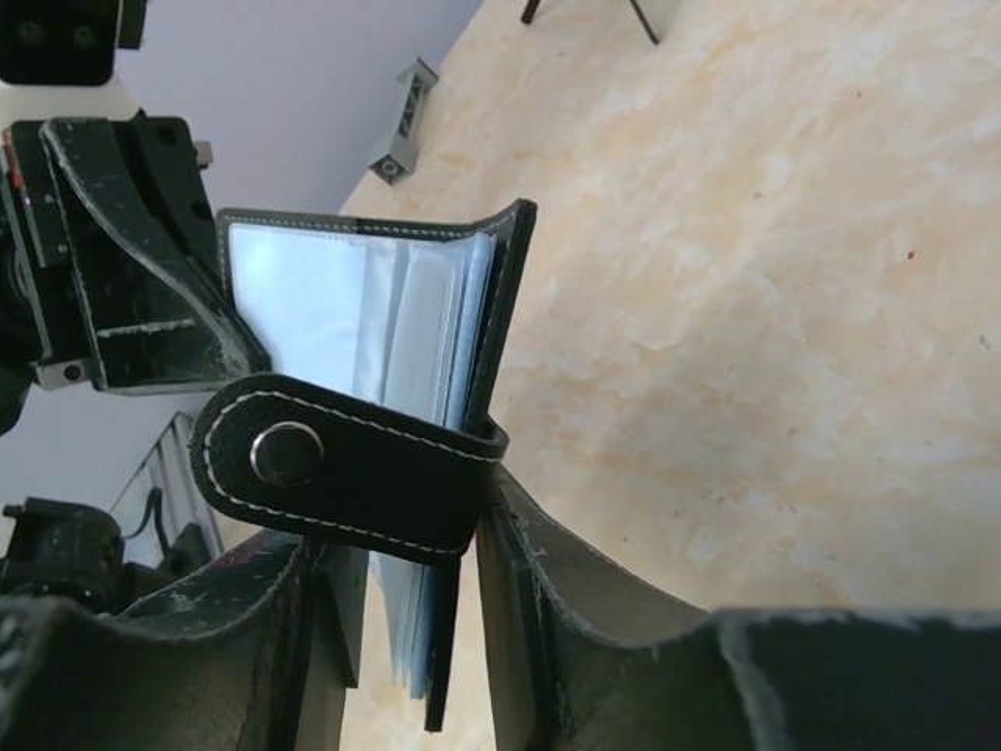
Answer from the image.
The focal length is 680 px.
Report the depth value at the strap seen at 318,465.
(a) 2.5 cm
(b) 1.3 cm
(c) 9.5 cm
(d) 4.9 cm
(c) 9.5 cm
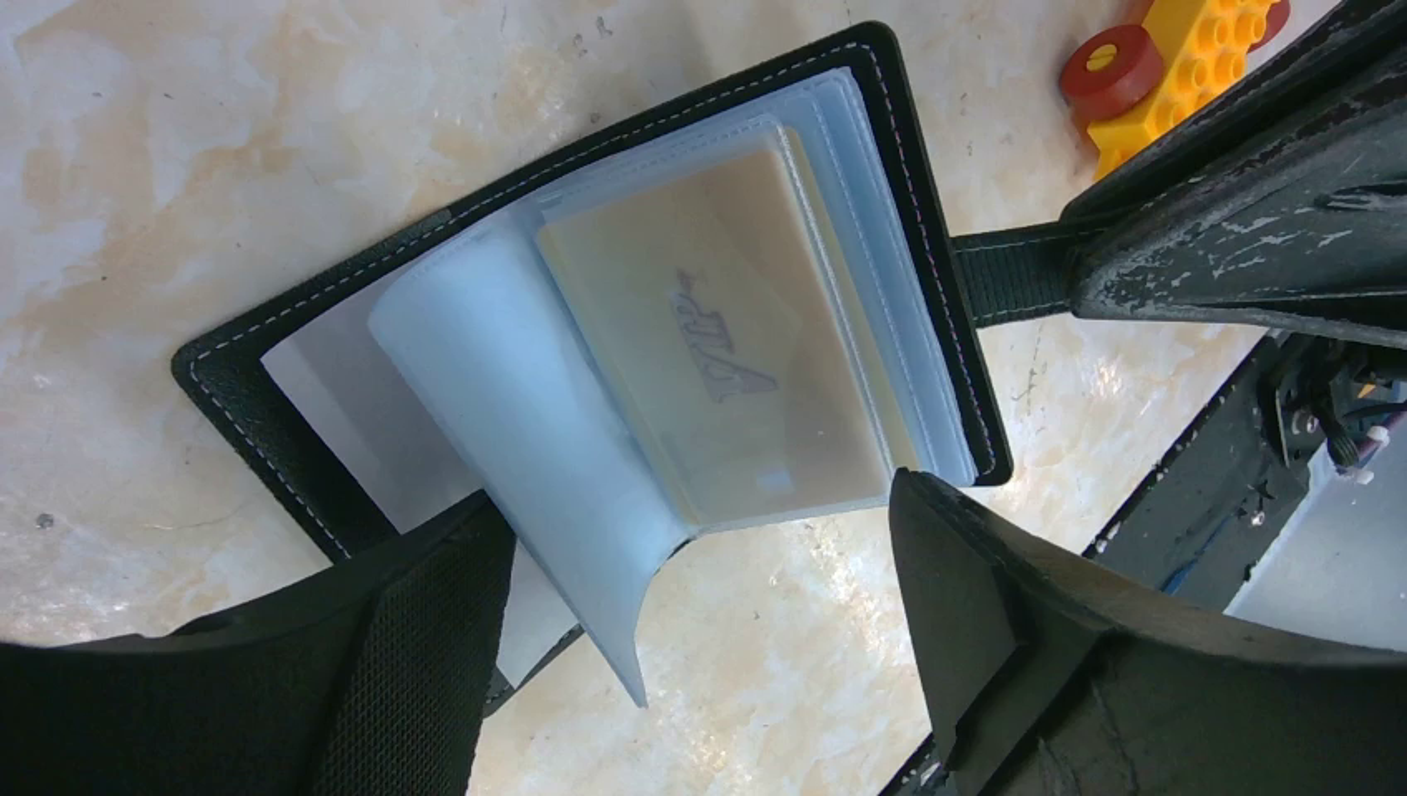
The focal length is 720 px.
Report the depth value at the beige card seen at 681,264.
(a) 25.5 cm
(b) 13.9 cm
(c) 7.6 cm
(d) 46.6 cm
(b) 13.9 cm
